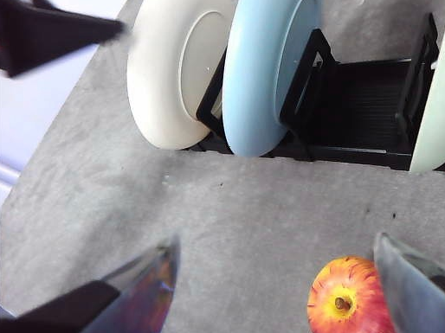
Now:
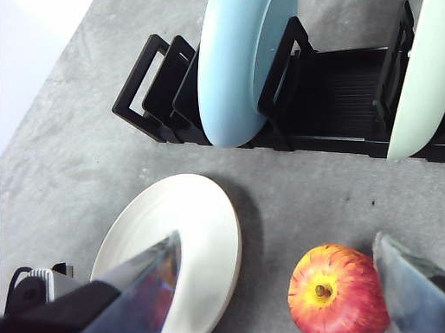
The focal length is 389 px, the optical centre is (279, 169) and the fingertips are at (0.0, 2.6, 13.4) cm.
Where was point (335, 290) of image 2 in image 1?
[355, 303]
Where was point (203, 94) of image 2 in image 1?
[228, 105]
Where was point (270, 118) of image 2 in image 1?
[291, 129]
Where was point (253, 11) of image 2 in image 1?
[277, 25]
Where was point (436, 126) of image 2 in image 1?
out of view
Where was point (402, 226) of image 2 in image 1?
[423, 239]
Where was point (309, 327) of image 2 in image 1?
out of view
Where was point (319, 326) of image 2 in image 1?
out of view
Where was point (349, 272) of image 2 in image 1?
[369, 286]
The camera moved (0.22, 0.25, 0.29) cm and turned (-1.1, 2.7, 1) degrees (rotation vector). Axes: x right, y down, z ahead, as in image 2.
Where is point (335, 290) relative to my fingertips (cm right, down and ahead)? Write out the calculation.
Same point in image 1: (355, 303)
Lens distortion: small
Corrected for the turn = (355, 303) rotated by (1.1, -2.7, -1) degrees = (338, 292)
Shift in x = 338 - 335 = 3 px, too small to triangulate
Estimated depth ≈ 25.8 cm
Right of the camera = (x - centre x) * depth / focal length = (335 - 279) * 25.8 / 389 = 3.7 cm
Down from the camera = (y - centre y) * depth / focal length = (290 - 169) * 25.8 / 389 = 8.0 cm
Offset = (right, down, depth) - fingertips = (3.7, 8.0, 25.8) - (0.0, 2.6, 13.4) = (3.7, 5.4, 12.4) cm
Is that point where the fingertips would close? no
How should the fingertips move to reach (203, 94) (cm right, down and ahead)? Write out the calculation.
Same point in image 1: (228, 105)
Lens distortion: small
Corrected for the turn = (228, 105) rotated by (1.1, -2.7, -1) degrees = (208, 98)
Shift in x = 208 - 203 = 5 px, too small to triangulate
Estimated depth ≈ 28.5 cm
Right of the camera = (x - centre x) * depth / focal length = (203 - 279) * 28.5 / 389 = -5.6 cm
Down from the camera = (y - centre y) * depth / focal length = (94 - 169) * 28.5 / 389 = -5.5 cm
Offset = (right, down, depth) - fingertips = (-5.6, -5.5, 28.5) - (0.0, 2.6, 13.4) = (-5.6, -8.1, 15.1) cm
Is that point where the fingertips would close? no
